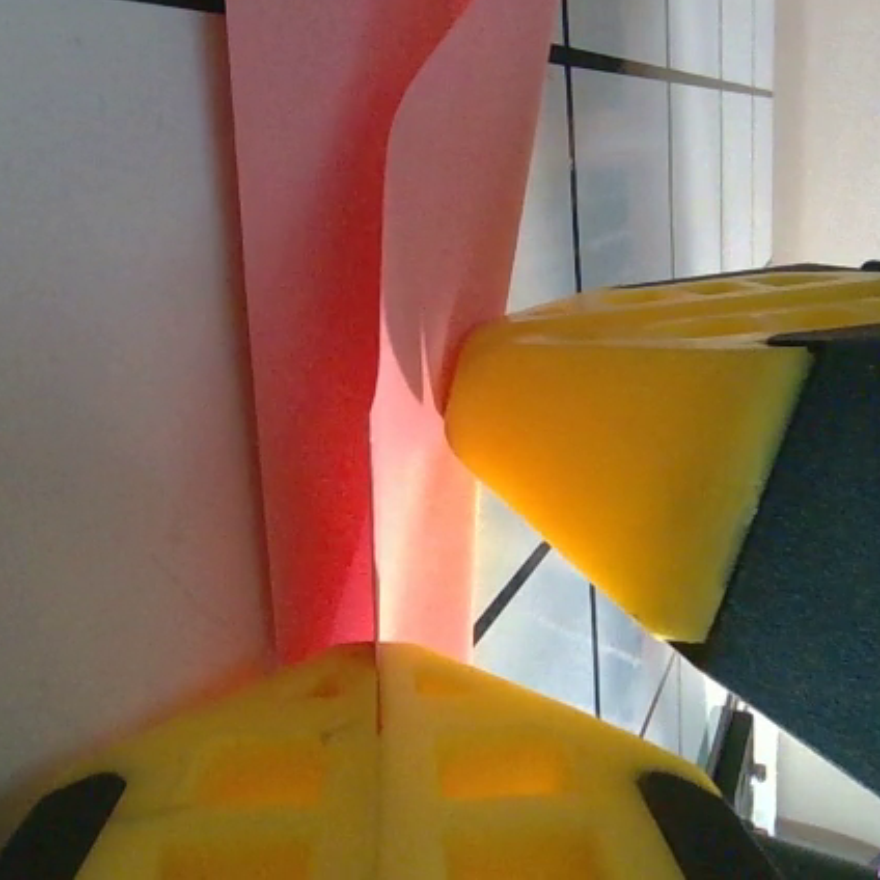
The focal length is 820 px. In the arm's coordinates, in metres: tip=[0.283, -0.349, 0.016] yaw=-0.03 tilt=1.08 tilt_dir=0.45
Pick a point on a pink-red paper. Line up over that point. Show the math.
Pink-red paper: pixel (389, 28)
Going straight down, the gripper lands at: (289, 666)
Error right in the image ≈ 0.019 m
Error up in the image ≈ 0.082 m
Image right, in the arm's axes = (cos(yaw), sin(yaw)) = (cos(-0.03), sin(-0.03)) = (1.000, -0.030)
Image up, in the arm's axes = (-sin(yaw), cos(yaw)) = (0.030, 1.000)
Move = error right × image right + error up × image up = 0.019 × (1.000, -0.030) + 0.082 × (0.030, 1.000) = (0.021, 0.081) m
New position = tip + move = (0.283, -0.349) + (0.021, 0.081) = (0.304, -0.268) m
Distance to move = √(0.021² + 0.081²) = 0.084 m
Lined up before the move (within 0.02 m)? 0.084 ≥ 0.02, so no
